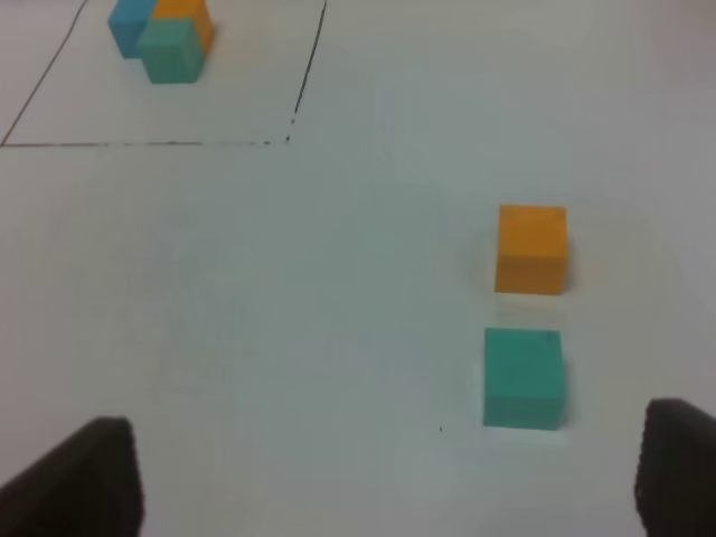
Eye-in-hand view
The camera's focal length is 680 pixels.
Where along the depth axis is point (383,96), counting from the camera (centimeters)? It's roughly 57.3 cm from the lens.
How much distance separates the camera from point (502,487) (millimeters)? Estimated at 357 mm.
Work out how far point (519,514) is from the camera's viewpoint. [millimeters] Looks like 348 mm.
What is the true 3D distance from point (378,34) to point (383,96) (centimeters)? About 9.3 cm apart.
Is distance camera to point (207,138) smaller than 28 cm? No.
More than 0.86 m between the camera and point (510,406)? No.
